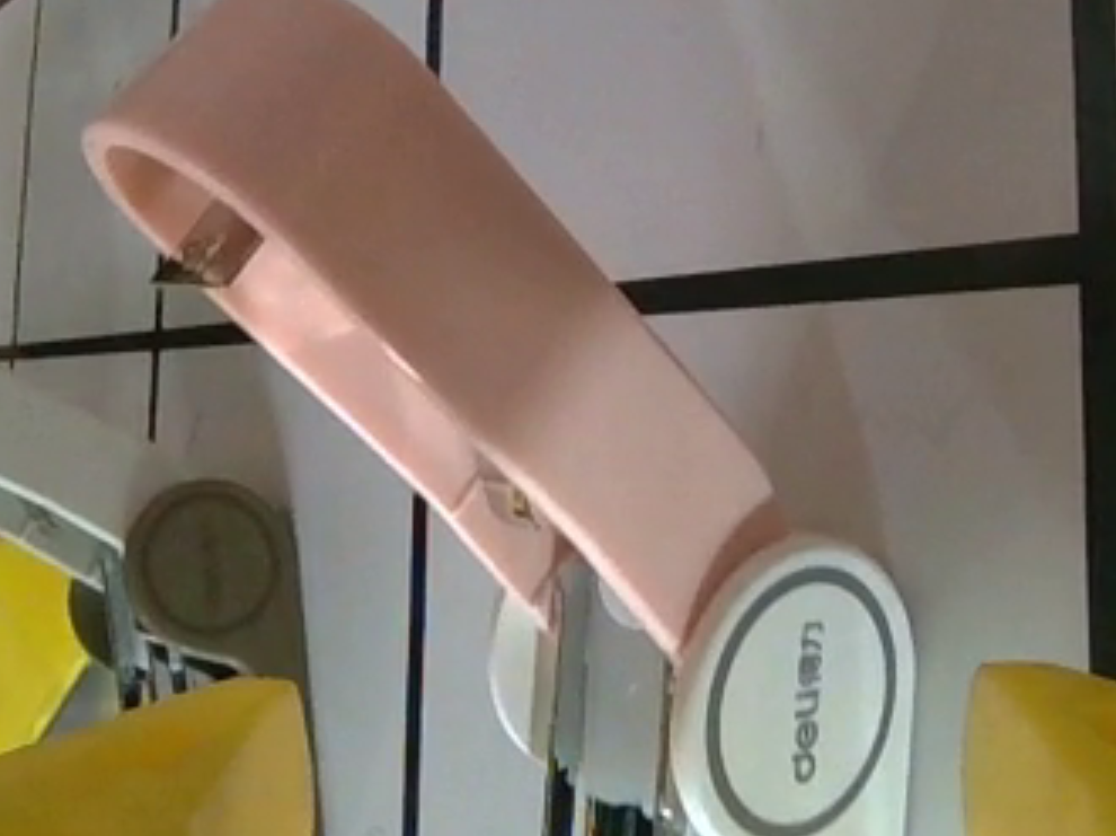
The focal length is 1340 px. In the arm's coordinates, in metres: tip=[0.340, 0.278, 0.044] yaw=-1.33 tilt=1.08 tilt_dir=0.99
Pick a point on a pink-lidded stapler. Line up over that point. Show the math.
Pink-lidded stapler: pixel (434, 319)
Spot straight below the gripper: (748, 727)
Offset right in the image ≈ 0.002 m
Offset up in the image ≈ 0.027 m
Image right, in the arm's axes = (cos(yaw), sin(yaw)) = (cos(-1.33), sin(-1.33)) = (0.238, -0.971)
Image up, in the arm's axes = (-sin(yaw), cos(yaw)) = (0.971, 0.238)
Move = offset right · image right + offset up · image up = 0.002 · (0.238, -0.971) + 0.027 · (0.971, 0.238) = (0.027, 0.004) m
Goal = tip + move = (0.340, 0.278) + (0.027, 0.004) = (0.367, 0.282) m
Length of the move = √(0.027² + 0.004²) = 0.027 m
Already lined up (within 0.02 m)? 0.027 ≥ 0.02, so no
